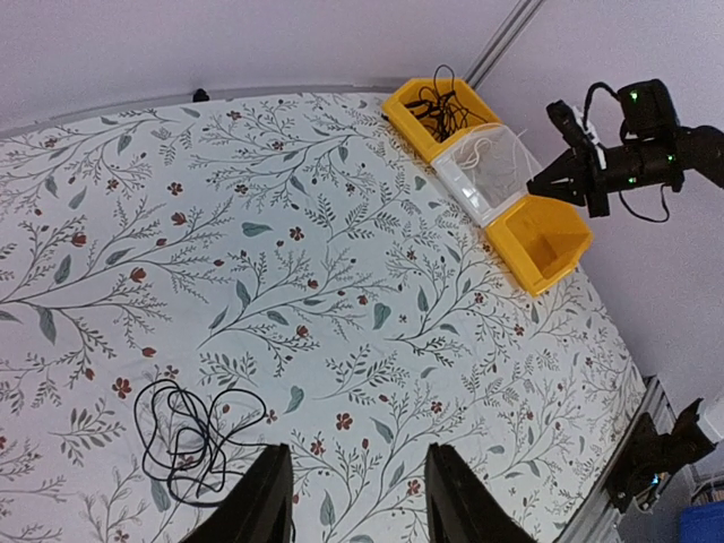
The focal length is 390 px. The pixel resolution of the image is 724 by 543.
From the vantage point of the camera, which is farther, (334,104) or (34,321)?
(334,104)

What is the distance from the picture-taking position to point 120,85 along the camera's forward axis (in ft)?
1.288

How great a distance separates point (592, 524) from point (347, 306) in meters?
0.451

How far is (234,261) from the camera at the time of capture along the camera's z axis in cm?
36.5

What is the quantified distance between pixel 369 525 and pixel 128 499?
20.6 cm

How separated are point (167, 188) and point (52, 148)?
159 mm

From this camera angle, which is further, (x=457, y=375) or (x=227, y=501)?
(x=457, y=375)

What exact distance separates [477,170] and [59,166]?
0.589m

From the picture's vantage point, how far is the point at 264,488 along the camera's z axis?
72mm

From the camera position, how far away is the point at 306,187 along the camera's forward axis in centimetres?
45.0

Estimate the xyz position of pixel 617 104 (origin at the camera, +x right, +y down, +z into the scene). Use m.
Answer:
(0.465, -0.290, 0.545)

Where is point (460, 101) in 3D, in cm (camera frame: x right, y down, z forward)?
(18.0, -29.0, 62.2)

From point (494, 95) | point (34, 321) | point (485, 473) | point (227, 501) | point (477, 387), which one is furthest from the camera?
point (494, 95)

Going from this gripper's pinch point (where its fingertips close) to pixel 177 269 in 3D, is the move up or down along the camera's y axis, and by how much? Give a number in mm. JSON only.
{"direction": "up", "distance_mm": 48}

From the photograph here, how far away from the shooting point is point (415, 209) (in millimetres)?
508

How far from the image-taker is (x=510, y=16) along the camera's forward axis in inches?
24.28

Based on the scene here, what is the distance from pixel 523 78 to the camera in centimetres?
67.6

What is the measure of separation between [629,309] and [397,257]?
52.0 cm

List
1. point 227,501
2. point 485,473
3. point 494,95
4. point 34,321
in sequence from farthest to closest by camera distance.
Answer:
point 494,95
point 485,473
point 34,321
point 227,501

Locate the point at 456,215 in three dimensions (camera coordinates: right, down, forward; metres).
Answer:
(0.141, -0.073, 0.539)

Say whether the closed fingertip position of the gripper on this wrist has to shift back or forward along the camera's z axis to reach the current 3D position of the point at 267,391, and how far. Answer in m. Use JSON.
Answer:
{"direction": "forward", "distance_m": 0.226}

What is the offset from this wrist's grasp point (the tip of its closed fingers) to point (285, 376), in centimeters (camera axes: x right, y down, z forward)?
(-6.6, 4.7, 23.9)

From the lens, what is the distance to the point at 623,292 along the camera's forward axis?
0.628 metres

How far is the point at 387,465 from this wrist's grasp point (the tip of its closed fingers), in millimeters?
271

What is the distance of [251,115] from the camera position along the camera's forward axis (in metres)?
0.471

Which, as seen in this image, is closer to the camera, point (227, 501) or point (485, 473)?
point (227, 501)

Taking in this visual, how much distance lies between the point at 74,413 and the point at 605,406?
670mm
